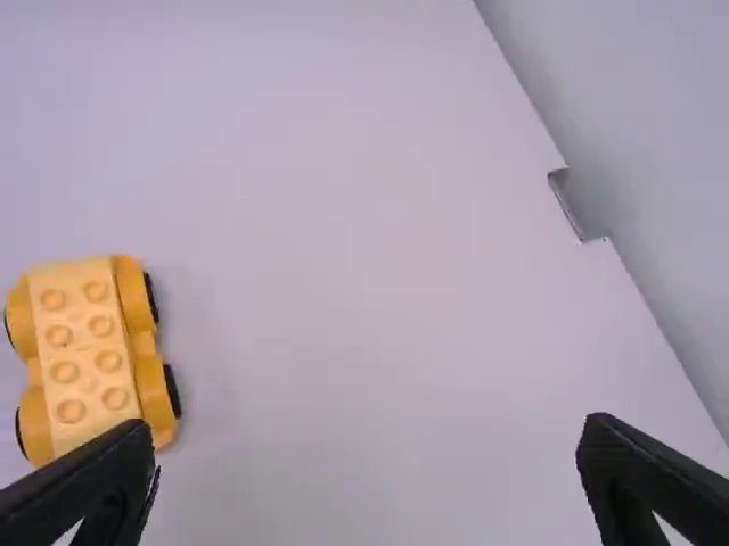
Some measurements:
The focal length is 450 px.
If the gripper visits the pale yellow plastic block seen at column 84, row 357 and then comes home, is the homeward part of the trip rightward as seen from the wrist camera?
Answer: yes
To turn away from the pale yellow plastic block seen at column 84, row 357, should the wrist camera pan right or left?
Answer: right
